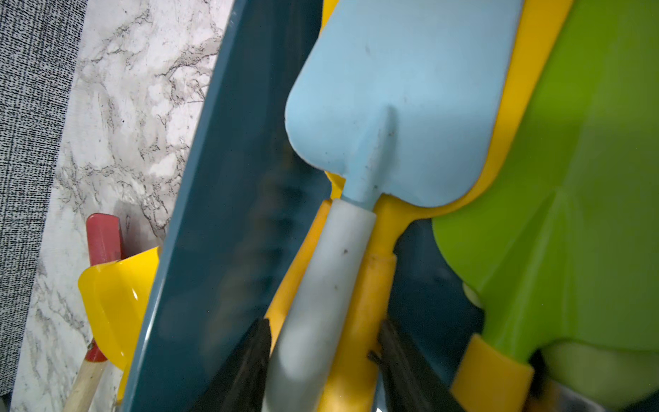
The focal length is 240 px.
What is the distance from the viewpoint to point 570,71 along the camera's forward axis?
7.0cm

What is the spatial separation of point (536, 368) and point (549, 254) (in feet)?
0.104

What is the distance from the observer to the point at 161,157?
7.99 inches

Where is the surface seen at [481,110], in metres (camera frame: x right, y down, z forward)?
(0.048, -0.028, 0.075)

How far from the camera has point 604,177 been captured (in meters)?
0.066

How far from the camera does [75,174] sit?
0.281m

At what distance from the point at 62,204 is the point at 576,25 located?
1.536 ft

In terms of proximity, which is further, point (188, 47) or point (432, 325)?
point (188, 47)

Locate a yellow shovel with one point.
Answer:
[376,286]

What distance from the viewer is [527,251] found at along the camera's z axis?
0.073 meters

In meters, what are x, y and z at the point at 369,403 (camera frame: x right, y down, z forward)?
(0.013, 0.060, 0.081)

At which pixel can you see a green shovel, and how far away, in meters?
[583,176], 0.068 meters

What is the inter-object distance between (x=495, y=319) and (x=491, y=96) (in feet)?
0.210

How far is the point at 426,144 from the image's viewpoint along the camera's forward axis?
0.079 meters

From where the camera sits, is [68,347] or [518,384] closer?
[518,384]

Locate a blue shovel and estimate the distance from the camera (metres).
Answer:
(398, 102), 0.080 metres

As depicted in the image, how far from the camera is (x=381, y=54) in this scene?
0.263 ft

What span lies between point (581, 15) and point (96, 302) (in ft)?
1.032

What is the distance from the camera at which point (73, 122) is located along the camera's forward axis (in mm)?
290

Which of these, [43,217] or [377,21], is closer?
[377,21]
